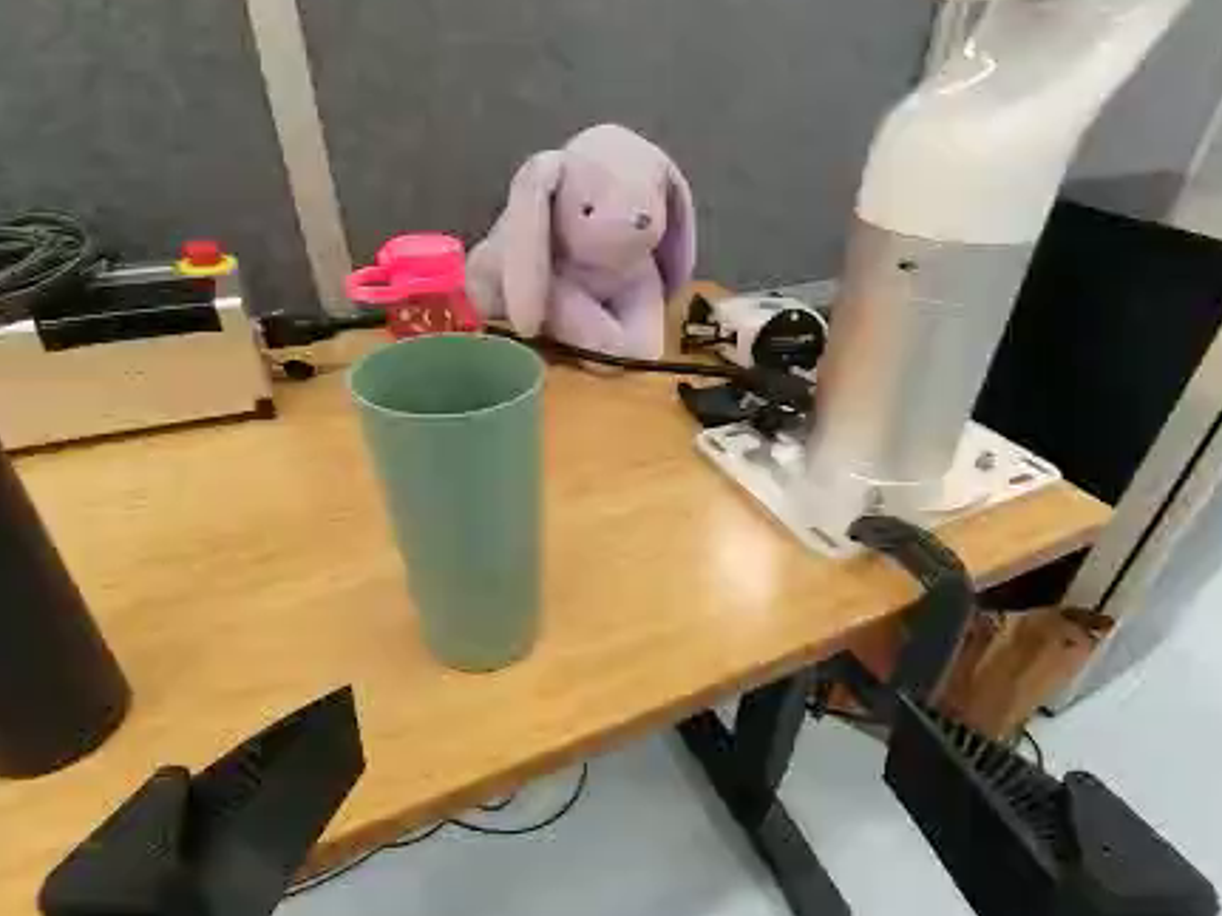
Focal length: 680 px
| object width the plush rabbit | 196 mm |
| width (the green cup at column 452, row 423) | 69 mm |
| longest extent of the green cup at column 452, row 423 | 169 mm |
